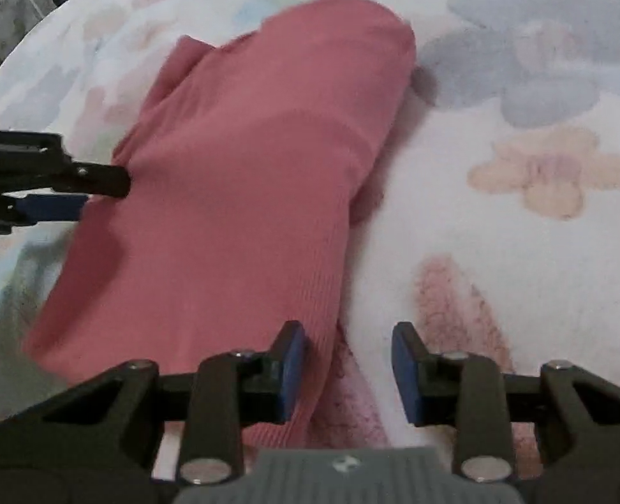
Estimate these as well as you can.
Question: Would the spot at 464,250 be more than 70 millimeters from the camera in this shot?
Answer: Yes.

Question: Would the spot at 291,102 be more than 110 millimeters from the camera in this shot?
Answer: Yes.

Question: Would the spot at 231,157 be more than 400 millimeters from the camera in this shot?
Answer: No.

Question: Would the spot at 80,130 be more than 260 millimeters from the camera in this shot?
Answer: Yes.

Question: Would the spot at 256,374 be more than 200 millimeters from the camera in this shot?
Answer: No.

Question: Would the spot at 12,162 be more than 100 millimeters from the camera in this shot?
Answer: Yes.

